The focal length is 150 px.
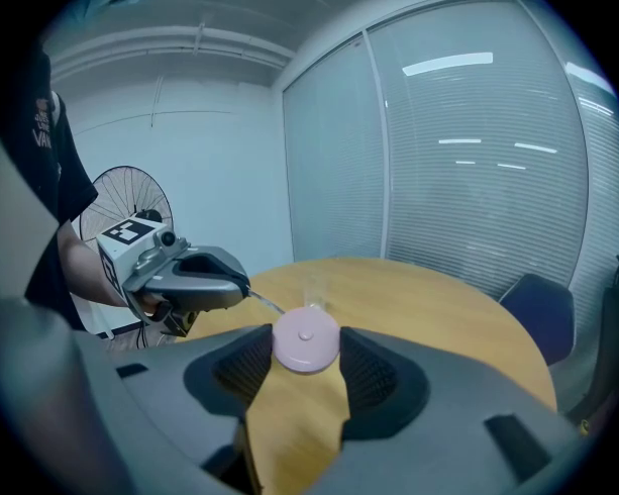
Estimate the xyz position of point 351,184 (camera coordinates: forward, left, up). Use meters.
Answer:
(1.005, -0.298, 0.444)

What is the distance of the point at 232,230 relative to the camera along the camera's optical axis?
1372 millimetres

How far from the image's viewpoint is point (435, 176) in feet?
1.98

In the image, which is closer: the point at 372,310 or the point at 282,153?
the point at 372,310

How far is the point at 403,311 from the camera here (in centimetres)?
36.5

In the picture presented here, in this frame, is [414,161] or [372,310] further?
[414,161]

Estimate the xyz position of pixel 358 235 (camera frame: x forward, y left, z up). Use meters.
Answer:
(1.059, -0.355, 0.084)

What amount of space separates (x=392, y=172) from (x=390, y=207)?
211 millimetres

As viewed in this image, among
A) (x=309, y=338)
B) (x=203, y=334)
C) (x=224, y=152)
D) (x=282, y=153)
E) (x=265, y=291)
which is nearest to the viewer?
(x=309, y=338)

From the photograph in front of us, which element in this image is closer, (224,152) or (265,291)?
(265,291)

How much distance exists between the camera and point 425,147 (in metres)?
0.59

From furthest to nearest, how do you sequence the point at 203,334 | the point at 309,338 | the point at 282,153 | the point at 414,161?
the point at 282,153 → the point at 414,161 → the point at 203,334 → the point at 309,338

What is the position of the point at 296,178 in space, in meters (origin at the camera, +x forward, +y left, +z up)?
(1.448, 0.131, 0.697)

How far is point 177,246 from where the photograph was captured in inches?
6.22

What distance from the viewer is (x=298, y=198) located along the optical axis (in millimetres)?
1498

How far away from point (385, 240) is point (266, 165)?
4.427ft

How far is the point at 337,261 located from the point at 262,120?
1.69m

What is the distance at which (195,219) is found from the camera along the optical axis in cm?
117.7

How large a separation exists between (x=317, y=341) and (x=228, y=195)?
1.54 metres

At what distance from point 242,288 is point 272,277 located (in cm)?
49.4

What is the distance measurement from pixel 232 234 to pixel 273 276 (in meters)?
1.00

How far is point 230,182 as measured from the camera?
1.30 metres

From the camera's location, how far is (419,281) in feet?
1.66
